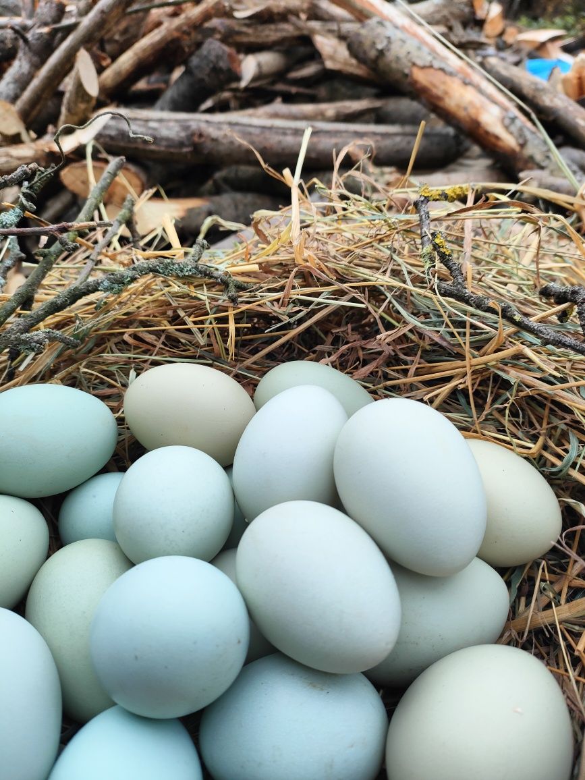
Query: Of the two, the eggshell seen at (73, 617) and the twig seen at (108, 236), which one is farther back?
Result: the twig
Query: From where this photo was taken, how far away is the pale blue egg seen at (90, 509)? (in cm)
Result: 36.0 centimeters
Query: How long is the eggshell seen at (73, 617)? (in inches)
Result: 2.5 inches
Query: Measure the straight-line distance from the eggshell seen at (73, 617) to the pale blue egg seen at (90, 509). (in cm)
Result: 5.0 centimeters
